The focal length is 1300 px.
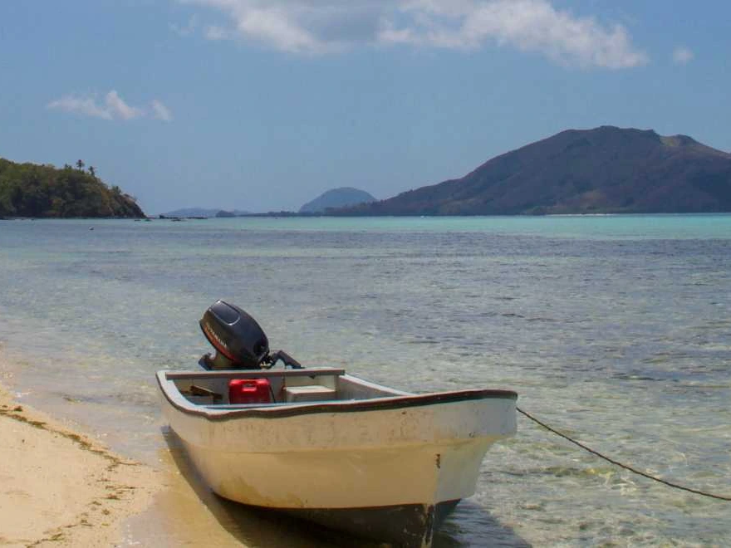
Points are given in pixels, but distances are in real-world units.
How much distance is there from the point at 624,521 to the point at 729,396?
4799mm

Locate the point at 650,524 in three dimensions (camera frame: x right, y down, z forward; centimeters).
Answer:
(147, 131, 695)

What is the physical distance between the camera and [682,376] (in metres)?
12.8

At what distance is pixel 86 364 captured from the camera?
13.0 metres

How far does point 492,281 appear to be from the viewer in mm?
30324

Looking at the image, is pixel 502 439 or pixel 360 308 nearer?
pixel 502 439

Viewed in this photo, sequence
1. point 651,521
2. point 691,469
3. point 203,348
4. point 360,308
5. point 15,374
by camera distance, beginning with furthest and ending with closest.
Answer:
point 360,308 → point 203,348 → point 15,374 → point 691,469 → point 651,521

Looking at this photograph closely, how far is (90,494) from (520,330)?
1163 cm

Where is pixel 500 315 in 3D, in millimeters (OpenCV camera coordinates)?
(2029, 641, 20102)

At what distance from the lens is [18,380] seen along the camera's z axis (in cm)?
1138

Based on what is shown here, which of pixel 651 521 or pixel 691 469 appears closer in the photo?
pixel 651 521

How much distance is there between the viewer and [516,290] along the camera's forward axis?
88.3 feet

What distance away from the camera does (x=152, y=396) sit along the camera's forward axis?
10.9 metres

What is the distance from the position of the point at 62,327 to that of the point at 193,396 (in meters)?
9.05

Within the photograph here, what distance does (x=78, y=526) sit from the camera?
233 inches

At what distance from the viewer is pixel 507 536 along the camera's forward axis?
6.56m

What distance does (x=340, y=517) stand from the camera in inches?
240

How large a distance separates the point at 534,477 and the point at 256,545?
2309 millimetres

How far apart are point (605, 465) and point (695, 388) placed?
12.7ft

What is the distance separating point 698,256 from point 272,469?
43628 millimetres

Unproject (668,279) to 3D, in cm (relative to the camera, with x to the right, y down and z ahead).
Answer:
(709, 13, 3155)

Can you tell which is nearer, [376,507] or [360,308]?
[376,507]

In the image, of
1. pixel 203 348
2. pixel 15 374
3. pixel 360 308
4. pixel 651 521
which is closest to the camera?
pixel 651 521
